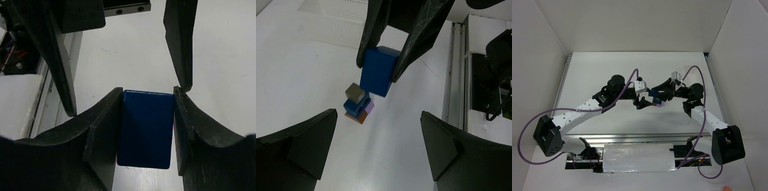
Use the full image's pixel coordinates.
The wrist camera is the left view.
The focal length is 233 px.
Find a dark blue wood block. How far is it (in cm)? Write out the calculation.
Location: (147, 128)
Opposite edges: (142, 167), (149, 92)
Apparent size = √((149 − 142)² + (167 − 92)²) = 75 px
Physical size ≈ 4.1 cm
Distance = focal length × physical size ÷ apparent size = 233 × 4.1 ÷ 75 = 12.7 cm
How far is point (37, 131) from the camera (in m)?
0.41
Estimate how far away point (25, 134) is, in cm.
39.9
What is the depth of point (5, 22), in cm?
46.3
